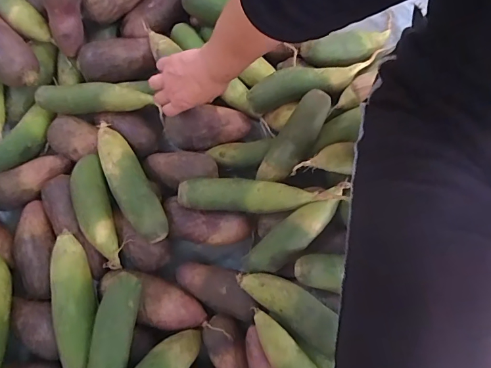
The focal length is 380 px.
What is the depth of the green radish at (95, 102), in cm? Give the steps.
Endpoints: (36, 103), (151, 94)
Real size ≈ 20.1 cm
Apparent size = sqrt((151 - 36)^2 + (103 - 94)^2) = 115 px
Depth = focal length * real size / apparent size = 380 * 20.1 / 115 = 66.4 cm
